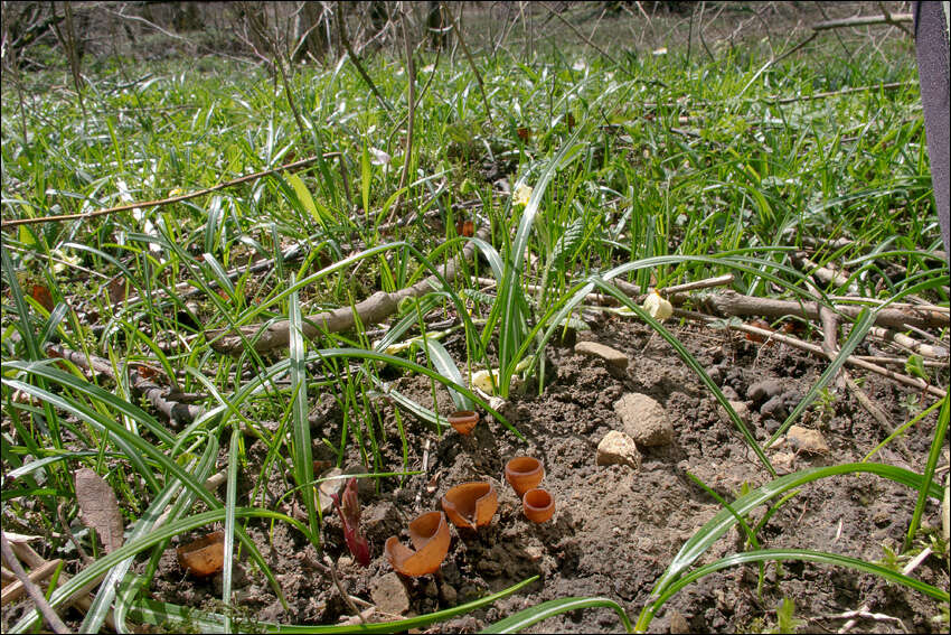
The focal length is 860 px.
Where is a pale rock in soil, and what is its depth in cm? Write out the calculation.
Position in the image: (645, 420)
Endpoints: (621, 398), (669, 442)
Size in the image = √((669 - 621)² + (442 - 398)²) = 65 px
Actual size ≈ 4.0 cm
Depth = focal length · actual size / size in the image = 860 · 4.0 / 65 = 52.9 cm
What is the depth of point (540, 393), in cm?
56.3
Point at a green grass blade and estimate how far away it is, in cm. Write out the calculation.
Position in the image: (930, 468)
Endpoints: (907, 549), (948, 395)
Size in the image = √((948 - 907)² + (549 - 395)²) = 159 px
Actual size ≈ 7.0 cm
Depth = focal length · actual size / size in the image = 860 · 7.0 / 159 = 37.9 cm
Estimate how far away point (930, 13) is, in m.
0.33
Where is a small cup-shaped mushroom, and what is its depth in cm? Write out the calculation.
Position in the image: (423, 544)
Endpoints: (396, 570), (445, 522)
Size in the image = √((445 - 396)² + (570 - 522)²) = 69 px
Actual size ≈ 3.4 cm
Depth = focal length · actual size / size in the image = 860 · 3.4 / 69 = 42.4 cm
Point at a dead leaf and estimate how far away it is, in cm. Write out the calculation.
Position in the image: (99, 507)
Endpoints: (83, 468), (115, 549)
Size in the image = √((115 - 83)² + (549 - 468)²) = 87 px
Actual size ≈ 4.8 cm
Depth = focal length · actual size / size in the image = 860 · 4.8 / 87 = 47.4 cm
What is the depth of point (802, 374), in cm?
59.3
